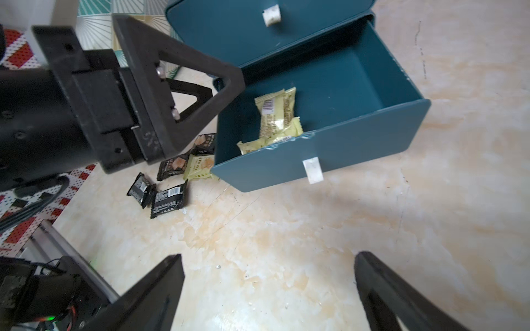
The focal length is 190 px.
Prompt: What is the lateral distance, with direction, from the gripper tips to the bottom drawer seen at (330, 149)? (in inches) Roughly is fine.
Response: It's 2 in to the right.

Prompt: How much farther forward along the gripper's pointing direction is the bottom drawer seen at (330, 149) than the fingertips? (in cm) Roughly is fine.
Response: Close to 10 cm.

